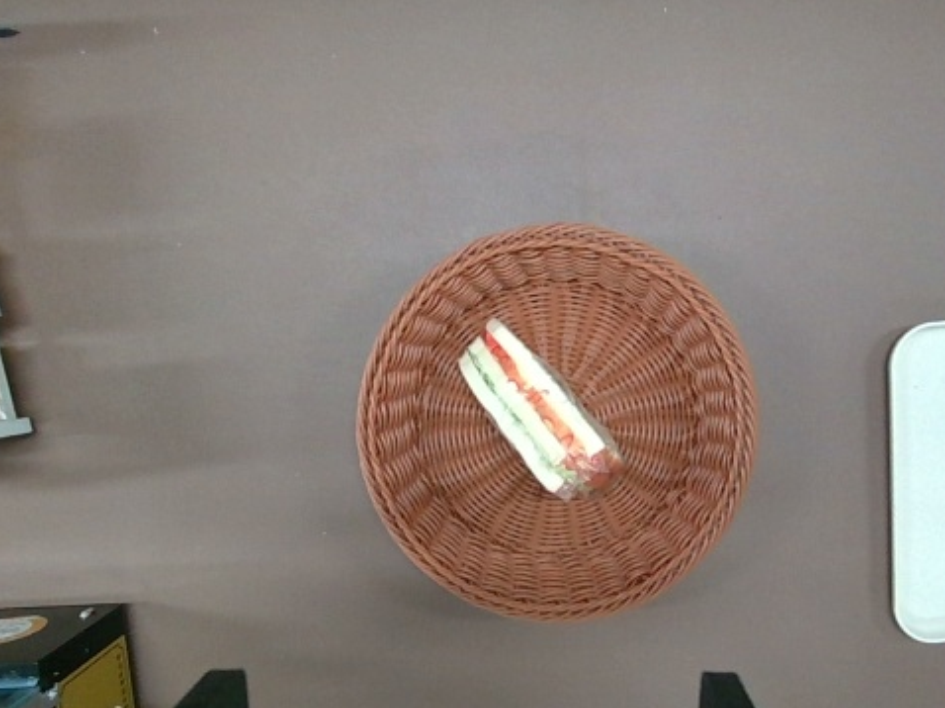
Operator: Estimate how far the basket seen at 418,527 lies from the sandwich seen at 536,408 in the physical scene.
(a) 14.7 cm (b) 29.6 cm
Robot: (a) 14.7 cm
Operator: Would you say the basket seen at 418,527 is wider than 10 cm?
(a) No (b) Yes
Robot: (b) Yes
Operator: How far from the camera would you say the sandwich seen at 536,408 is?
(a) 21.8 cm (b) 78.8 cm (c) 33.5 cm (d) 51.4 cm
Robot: (d) 51.4 cm
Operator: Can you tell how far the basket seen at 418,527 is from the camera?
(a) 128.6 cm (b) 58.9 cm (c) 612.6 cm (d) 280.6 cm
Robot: (b) 58.9 cm
